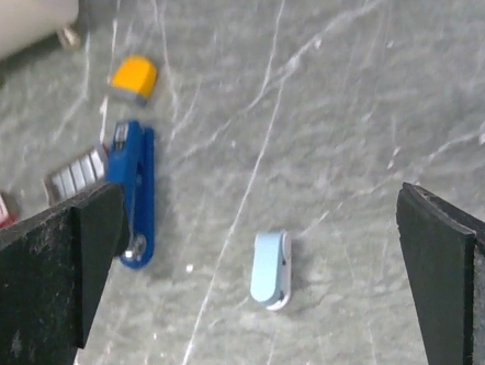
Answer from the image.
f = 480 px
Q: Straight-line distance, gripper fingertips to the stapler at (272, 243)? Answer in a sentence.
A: The distance from the fingertips to the stapler at (272, 243) is 275 mm.
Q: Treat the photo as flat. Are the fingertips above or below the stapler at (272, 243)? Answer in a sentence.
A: The fingertips appear above the stapler at (272, 243) in the photo.
